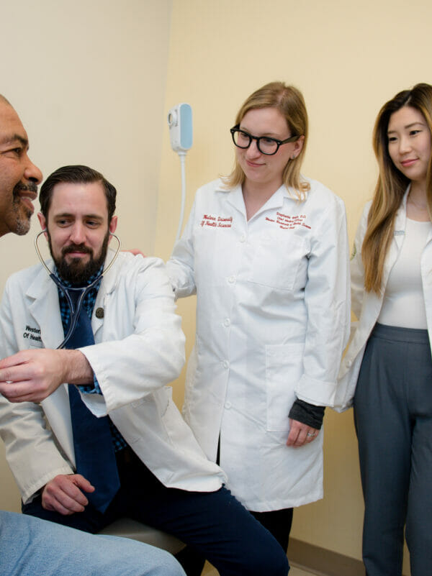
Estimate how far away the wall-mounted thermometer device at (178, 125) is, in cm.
215.8
